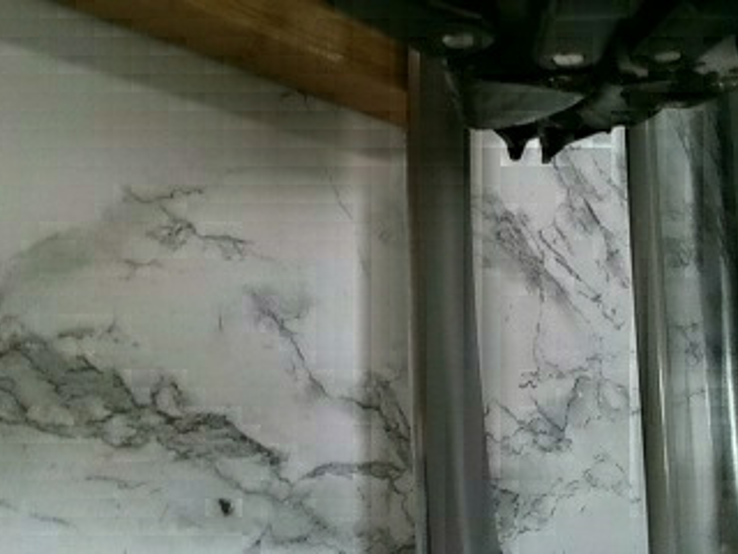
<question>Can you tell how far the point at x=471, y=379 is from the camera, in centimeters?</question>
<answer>18</answer>
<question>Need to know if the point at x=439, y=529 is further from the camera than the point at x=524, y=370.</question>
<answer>no</answer>
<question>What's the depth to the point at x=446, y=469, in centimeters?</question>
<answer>17</answer>
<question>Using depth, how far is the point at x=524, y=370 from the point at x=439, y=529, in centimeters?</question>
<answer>9</answer>
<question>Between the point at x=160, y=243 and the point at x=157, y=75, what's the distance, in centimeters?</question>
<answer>4</answer>
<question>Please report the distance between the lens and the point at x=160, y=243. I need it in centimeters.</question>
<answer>18</answer>
